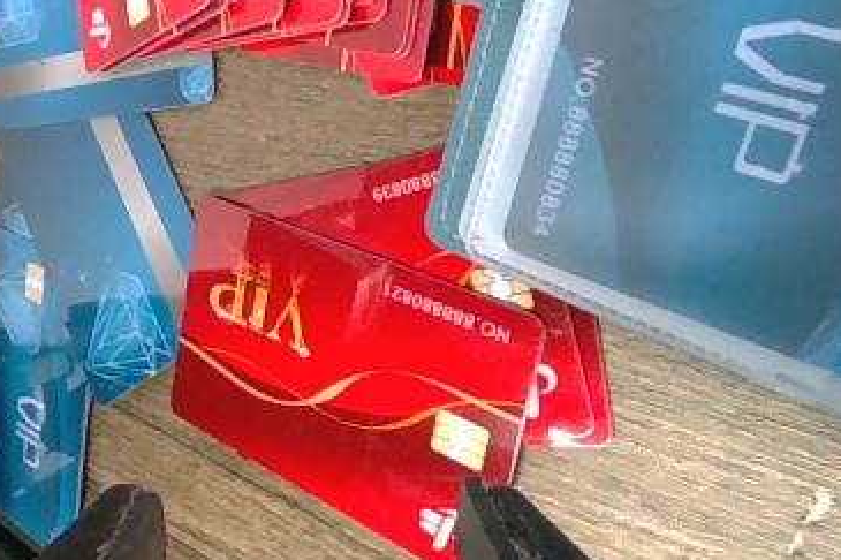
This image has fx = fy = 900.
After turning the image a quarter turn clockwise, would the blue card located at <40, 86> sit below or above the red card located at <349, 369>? Above
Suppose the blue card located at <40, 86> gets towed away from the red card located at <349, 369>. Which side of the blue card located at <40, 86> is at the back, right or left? Right
